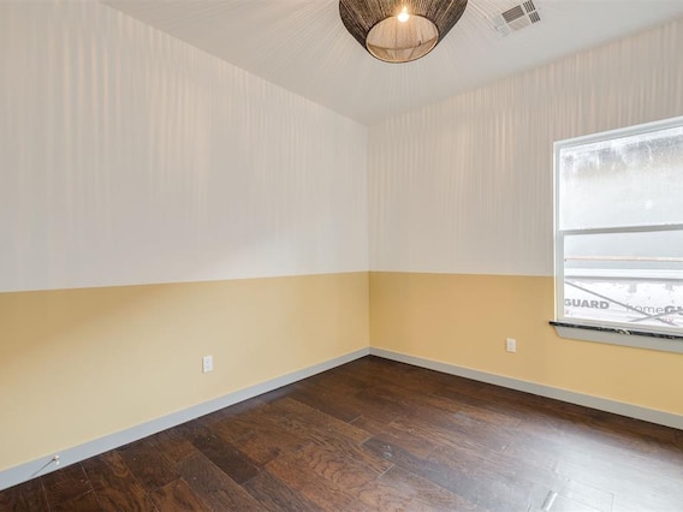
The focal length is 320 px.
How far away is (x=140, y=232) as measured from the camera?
2209 mm

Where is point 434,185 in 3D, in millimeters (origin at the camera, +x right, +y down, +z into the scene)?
(987, -739, 3303)

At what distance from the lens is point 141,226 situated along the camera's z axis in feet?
7.26

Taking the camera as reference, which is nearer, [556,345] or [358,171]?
[556,345]

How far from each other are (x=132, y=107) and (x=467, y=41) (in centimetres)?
240

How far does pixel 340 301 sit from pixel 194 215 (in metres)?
1.79

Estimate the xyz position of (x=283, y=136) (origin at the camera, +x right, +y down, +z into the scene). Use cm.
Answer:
(-55, -114, 304)

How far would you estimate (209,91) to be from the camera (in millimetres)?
2543

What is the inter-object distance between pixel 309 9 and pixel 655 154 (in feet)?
8.65

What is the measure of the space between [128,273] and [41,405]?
84 cm

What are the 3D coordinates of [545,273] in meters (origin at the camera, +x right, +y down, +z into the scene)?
(1.74, 0.15, 2.63)

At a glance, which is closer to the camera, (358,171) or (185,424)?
(185,424)

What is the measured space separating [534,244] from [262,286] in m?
2.42

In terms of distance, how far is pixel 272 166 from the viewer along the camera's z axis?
295cm

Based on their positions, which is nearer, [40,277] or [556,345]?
[40,277]

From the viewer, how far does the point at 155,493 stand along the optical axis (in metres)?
1.69

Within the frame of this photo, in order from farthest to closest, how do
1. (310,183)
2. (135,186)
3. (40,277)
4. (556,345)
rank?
(310,183) → (556,345) → (135,186) → (40,277)

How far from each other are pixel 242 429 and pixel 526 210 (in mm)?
2872

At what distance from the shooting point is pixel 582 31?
7.22 ft

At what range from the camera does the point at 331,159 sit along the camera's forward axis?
350 centimetres

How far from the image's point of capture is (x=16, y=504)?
164 cm

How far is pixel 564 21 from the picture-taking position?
6.90 feet

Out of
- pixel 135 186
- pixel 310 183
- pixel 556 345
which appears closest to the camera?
pixel 135 186
